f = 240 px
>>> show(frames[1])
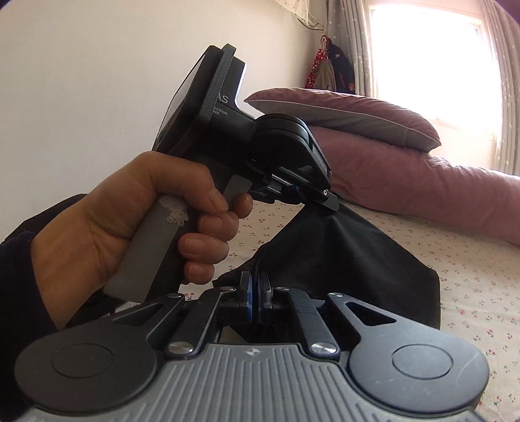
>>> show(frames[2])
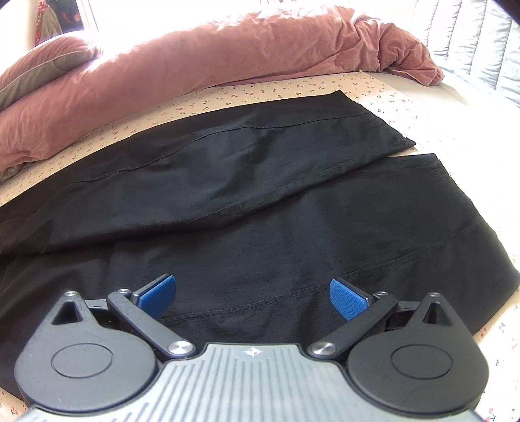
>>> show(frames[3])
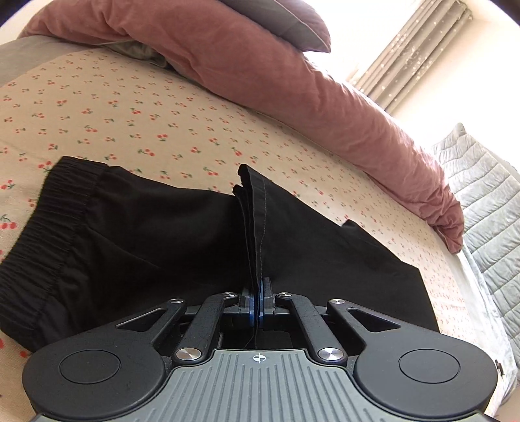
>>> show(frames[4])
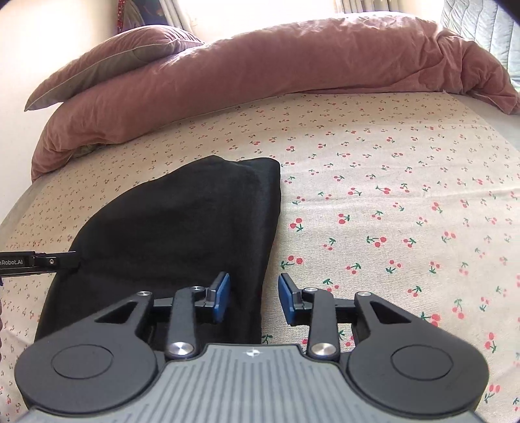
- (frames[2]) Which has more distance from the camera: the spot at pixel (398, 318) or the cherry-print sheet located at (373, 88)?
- the cherry-print sheet located at (373, 88)
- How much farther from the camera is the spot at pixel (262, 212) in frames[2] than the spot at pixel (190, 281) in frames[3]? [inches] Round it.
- 4 inches
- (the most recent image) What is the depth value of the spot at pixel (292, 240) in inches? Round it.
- about 9 inches
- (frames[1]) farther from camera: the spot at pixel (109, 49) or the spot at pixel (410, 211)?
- the spot at pixel (109, 49)
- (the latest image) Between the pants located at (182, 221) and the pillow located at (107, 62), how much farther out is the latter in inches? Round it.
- about 11 inches
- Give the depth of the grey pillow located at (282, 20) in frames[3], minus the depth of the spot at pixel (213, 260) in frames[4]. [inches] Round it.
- 9 inches
